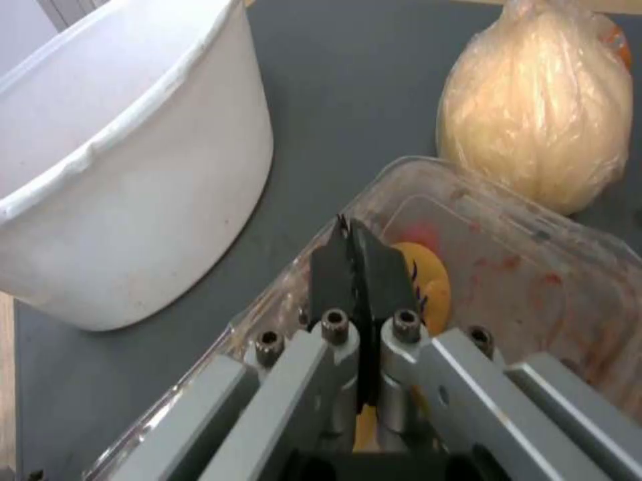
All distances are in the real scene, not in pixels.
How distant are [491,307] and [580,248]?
41mm

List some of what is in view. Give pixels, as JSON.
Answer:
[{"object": "ball", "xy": [538, 107]}]

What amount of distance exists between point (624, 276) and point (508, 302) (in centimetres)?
4.3

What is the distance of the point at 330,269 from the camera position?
115 mm

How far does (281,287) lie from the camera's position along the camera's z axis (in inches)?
7.14

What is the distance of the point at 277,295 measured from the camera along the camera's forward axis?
7.05 inches

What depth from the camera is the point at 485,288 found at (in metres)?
0.14

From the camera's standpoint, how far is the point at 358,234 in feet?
0.41

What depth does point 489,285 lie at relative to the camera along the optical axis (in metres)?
0.14

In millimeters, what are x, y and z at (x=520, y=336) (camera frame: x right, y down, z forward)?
(81, 30, 131)

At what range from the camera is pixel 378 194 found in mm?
189

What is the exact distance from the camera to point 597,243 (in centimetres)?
13.5

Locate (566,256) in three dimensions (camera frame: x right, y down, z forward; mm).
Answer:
(103, 6, 135)

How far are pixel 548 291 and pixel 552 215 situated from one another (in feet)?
0.08

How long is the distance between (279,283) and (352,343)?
0.10 m
